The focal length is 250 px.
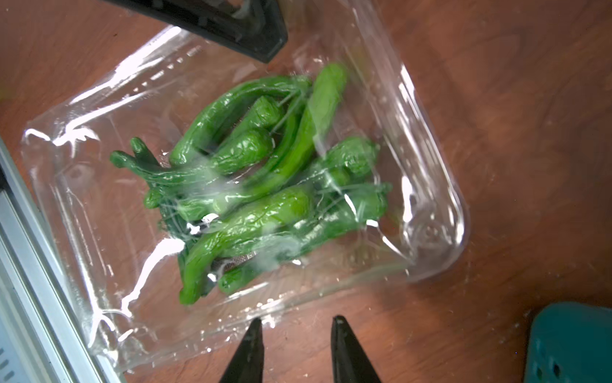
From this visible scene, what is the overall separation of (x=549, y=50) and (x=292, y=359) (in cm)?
21.6

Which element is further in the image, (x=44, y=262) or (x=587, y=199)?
(x=44, y=262)

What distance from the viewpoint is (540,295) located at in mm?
130

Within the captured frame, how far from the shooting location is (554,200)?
12.6 cm

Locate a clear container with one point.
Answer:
(436, 223)

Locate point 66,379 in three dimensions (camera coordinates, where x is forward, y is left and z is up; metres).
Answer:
(0.208, 0.205, -0.151)

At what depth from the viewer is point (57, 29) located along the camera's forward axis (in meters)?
0.192

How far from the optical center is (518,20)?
0.413 feet

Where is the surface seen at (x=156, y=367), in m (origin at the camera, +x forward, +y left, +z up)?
(0.186, 0.114, -0.125)

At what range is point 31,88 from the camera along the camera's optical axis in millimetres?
200

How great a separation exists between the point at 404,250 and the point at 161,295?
171 millimetres

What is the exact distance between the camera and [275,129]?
138 mm

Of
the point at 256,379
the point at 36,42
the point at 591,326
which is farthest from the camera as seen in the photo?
the point at 36,42

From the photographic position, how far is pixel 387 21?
0.139 metres

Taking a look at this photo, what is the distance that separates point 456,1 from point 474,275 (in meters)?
0.137

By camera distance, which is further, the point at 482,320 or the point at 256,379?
the point at 482,320

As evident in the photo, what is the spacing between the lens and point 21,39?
0.200 meters

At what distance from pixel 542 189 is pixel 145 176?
0.220 m
